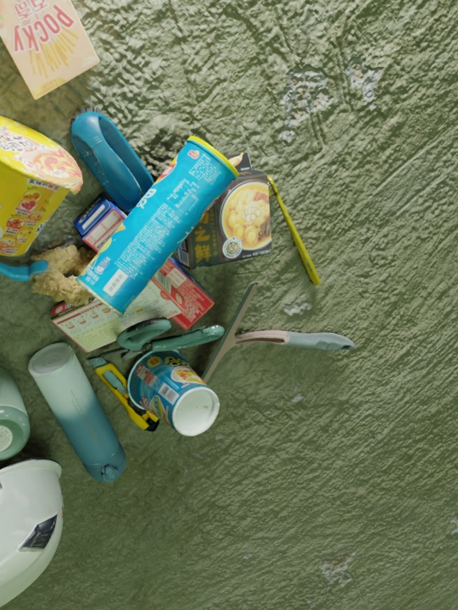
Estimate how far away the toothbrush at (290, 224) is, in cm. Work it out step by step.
Edges: (268, 176), (317, 285)
True size parallel to the image plane ≈ 16.1 cm
Size in the image = √((317 - 268)² + (285 - 176)²) = 120 px
Focal length ≈ 780 px
Distance = focal length · true size / size in the image = 780 · 16.1 / 120 = 104.7 cm
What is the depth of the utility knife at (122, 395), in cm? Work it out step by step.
Edges: (95, 357), (153, 431)
True size parallel to the image plane ≈ 13.3 cm
Size in the image = √((153 - 95)² + (431 - 357)²) = 94 px
Distance = focal length · true size / size in the image = 780 · 13.3 / 94 = 110.4 cm
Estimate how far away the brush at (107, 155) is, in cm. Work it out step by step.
Edges: (78, 115), (140, 199)
True size parallel to the image plane ≈ 12.1 cm
Size in the image = √((140 - 78)² + (199 - 115)²) = 104 px
Distance = focal length · true size / size in the image = 780 · 12.1 / 104 = 90.8 cm
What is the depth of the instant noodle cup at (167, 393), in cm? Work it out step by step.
Edges: (133, 364), (217, 416)
True size parallel to the image plane ≈ 13.3 cm
Size in the image = √((217 - 133)² + (416 - 364)²) = 99 px
Distance = focal length · true size / size in the image = 780 · 13.3 / 99 = 104.8 cm
